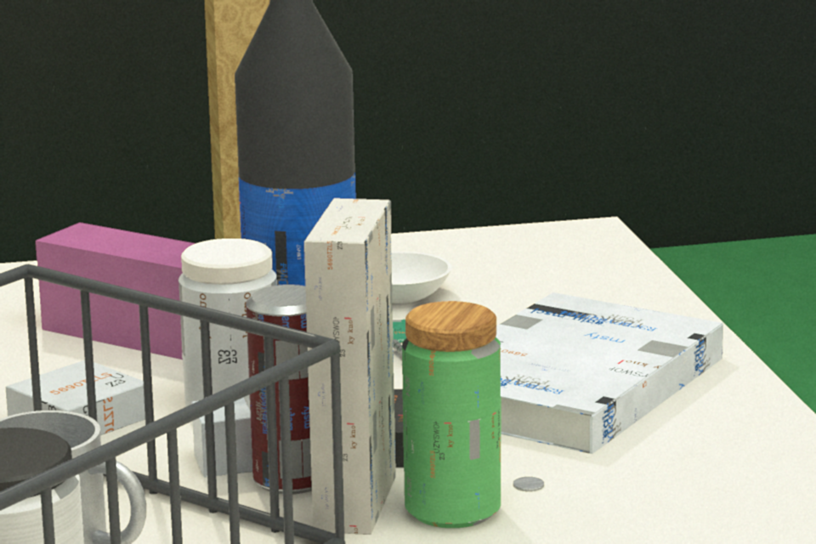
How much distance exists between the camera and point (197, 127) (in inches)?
165.52

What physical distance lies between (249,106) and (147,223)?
2601 millimetres

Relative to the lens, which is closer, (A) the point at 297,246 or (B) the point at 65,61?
(A) the point at 297,246

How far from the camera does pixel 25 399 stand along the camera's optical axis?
163.6 centimetres

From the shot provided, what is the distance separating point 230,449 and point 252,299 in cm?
19.0

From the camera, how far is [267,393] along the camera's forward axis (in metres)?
1.44

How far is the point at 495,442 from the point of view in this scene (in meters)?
1.46

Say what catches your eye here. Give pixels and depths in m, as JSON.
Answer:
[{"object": "book", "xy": [595, 367], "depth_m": 1.662}, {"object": "coin", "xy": [528, 484], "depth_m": 1.532}]

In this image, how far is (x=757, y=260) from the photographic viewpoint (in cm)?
441.0

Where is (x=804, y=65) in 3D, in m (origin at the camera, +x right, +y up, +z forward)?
(0.779, 0.406, 4.445)

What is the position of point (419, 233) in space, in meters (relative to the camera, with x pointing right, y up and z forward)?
(0.011, 0.036, 2.080)

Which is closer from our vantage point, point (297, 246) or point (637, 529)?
point (637, 529)

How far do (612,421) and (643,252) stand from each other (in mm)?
436

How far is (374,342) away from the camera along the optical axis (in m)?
1.45

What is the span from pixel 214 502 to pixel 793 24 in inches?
122.62

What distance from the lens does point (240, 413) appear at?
1.56 metres

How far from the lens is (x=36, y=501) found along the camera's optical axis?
1.30m

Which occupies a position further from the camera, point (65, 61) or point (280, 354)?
point (65, 61)
